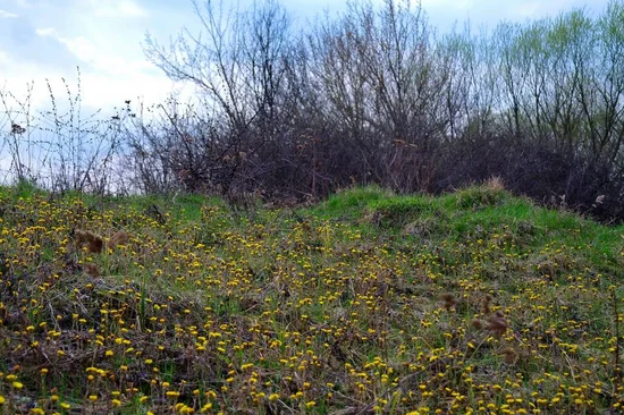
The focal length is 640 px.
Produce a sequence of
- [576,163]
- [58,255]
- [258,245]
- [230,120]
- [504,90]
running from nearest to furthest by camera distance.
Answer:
[58,255] < [258,245] < [230,120] < [576,163] < [504,90]

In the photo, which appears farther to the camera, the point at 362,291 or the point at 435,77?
the point at 435,77

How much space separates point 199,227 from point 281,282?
2102 millimetres

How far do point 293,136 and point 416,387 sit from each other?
10.8 meters

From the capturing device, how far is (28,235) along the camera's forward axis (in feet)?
17.3

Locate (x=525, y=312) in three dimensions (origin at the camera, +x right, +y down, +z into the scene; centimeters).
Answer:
(171, 84, 512)

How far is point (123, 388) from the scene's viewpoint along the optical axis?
11.0 feet

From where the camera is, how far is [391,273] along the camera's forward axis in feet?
19.3

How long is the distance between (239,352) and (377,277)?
2.05 meters

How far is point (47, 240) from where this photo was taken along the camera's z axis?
5.36m

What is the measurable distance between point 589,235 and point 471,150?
9354mm

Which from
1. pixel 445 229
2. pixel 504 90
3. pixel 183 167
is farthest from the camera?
pixel 504 90

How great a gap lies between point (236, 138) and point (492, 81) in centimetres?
1212

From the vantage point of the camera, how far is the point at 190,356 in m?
3.60

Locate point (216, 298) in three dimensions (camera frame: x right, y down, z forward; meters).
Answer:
(-0.70, 0.67, 4.65)

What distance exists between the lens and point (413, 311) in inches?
200

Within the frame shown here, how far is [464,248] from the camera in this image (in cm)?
713

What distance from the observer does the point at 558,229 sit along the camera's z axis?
8.29 m

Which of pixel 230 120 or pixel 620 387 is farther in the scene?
pixel 230 120

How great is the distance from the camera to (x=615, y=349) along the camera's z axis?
392cm

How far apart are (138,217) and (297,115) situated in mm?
8999

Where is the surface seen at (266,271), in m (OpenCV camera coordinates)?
(-0.41, 0.57, 5.62)

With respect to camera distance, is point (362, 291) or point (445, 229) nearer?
point (362, 291)
